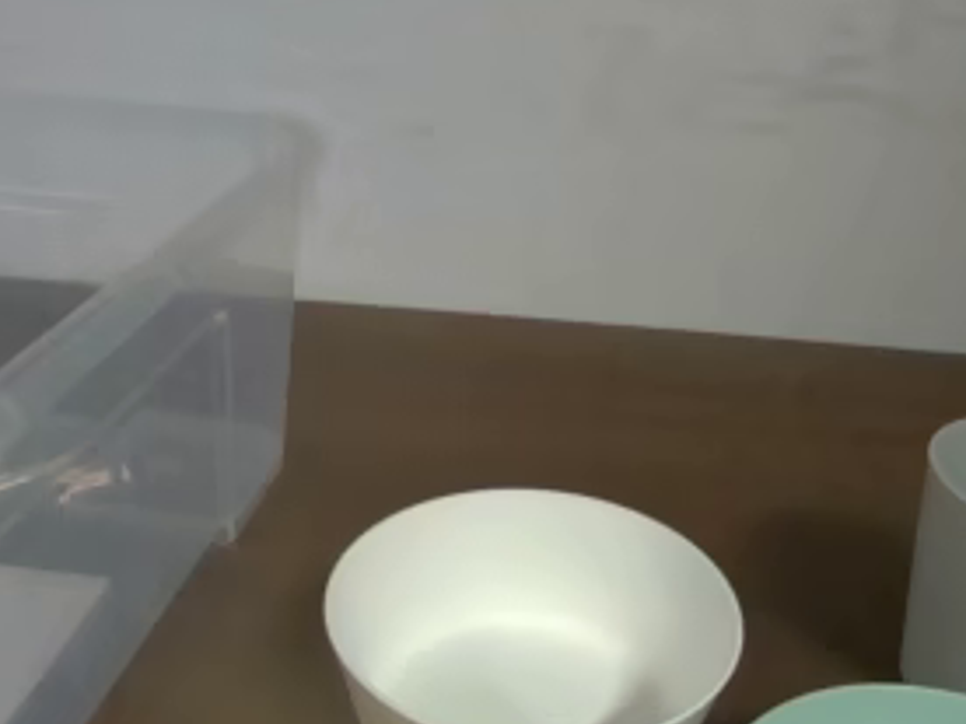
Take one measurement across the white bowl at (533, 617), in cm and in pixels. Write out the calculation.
Actual span ≈ 11.7 cm
Opposite edges: (327, 592), (732, 671)
Span in pixels = √((732 - 327)² + (671 - 592)²) = 413 px
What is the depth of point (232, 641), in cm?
37.8
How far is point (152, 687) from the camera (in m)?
0.357
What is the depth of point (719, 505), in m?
0.468
